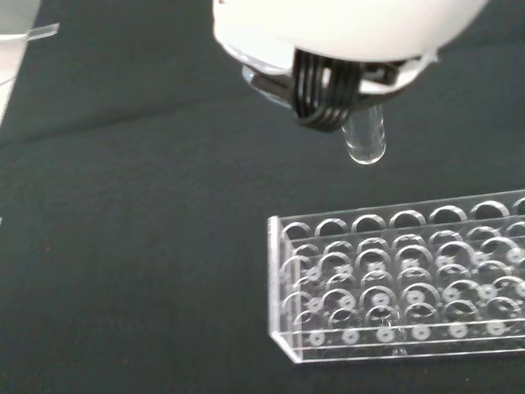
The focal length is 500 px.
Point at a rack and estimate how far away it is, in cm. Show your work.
Location: (403, 283)
Endpoints: (393, 205), (401, 357)
Apparent size = √((401 − 393)² + (357 − 205)²) = 152 px
Real size ≈ 11.8 cm
Depth = focal length × real size / apparent size = 500 × 11.8 / 152 = 38.8 cm
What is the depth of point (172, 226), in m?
0.447
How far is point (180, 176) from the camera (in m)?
0.474
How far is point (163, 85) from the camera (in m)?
0.542
